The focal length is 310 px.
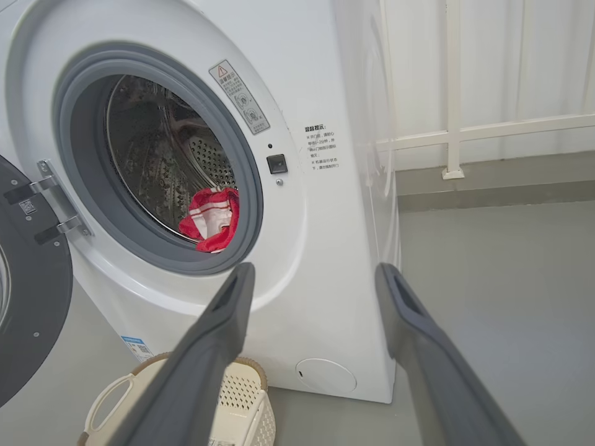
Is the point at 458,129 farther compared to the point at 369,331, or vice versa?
the point at 458,129

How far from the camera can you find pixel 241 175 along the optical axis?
1.167 ft

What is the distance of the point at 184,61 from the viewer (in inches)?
12.20

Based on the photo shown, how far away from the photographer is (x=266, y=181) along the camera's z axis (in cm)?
35.6

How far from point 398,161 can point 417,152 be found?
0.065m

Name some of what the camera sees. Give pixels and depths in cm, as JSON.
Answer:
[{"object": "washing machine door", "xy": [43, 292], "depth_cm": 44.9}]

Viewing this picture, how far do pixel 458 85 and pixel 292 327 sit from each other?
799 millimetres

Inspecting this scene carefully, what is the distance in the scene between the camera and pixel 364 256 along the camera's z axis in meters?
0.344

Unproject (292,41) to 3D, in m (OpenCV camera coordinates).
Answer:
(-0.004, -0.157, 0.255)

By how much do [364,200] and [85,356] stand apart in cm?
88.3

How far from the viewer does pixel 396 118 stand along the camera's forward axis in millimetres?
918

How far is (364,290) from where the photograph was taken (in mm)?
368

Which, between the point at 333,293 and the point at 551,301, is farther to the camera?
the point at 551,301

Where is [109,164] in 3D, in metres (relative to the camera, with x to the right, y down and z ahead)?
(-0.301, -0.094, 0.485)

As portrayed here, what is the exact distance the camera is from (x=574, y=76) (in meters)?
0.775

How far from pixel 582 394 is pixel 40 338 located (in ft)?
2.739

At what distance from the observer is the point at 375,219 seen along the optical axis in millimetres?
366

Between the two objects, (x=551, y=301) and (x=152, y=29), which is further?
(x=551, y=301)
